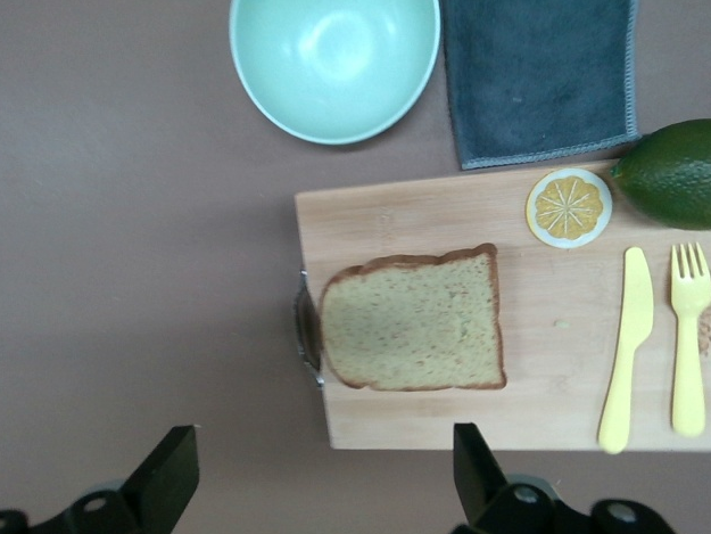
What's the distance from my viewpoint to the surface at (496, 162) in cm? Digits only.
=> 32.1
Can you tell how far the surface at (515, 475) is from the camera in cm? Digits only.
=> 38.2
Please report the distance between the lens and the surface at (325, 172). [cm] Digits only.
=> 35.2
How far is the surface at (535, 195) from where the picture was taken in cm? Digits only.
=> 31.7
